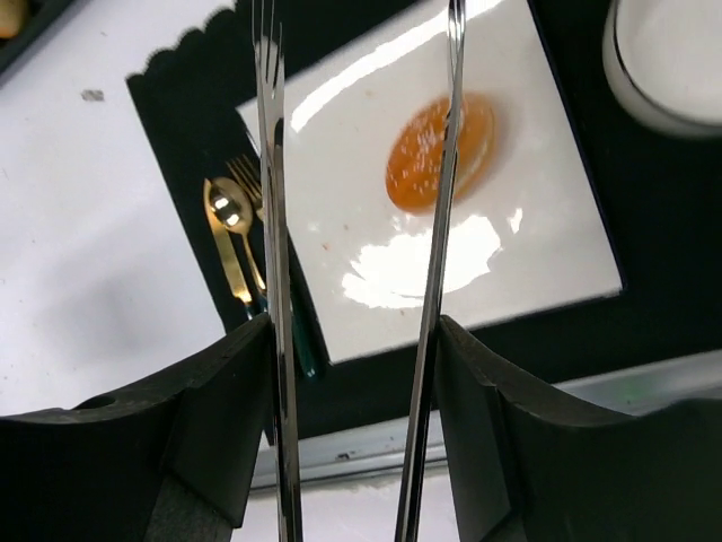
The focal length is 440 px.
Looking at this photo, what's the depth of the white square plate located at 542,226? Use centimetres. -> About 28 cm.
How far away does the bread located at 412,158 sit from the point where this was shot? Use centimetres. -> About 28 cm.
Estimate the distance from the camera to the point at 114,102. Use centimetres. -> About 42 cm.
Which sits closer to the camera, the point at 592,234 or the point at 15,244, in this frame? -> The point at 592,234.
